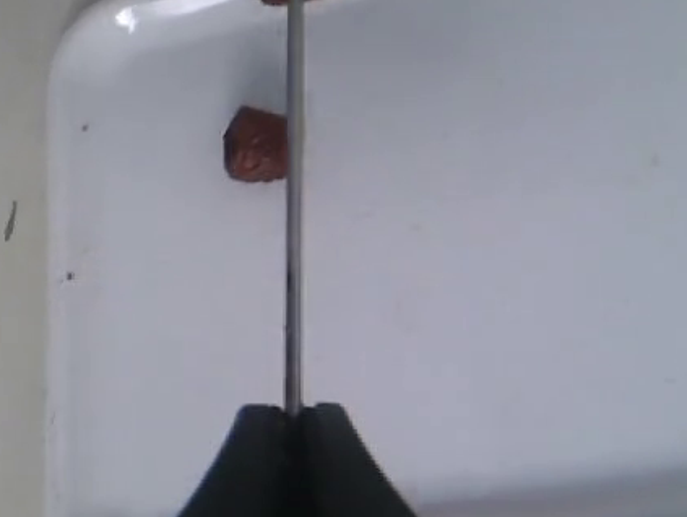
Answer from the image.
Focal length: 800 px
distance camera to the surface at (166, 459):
9 inches.
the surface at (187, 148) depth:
10 inches.
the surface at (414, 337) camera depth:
9 inches.
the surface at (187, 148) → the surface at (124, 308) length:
2 inches.
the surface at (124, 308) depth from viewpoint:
10 inches.
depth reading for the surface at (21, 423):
9 inches.
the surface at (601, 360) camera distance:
9 inches.
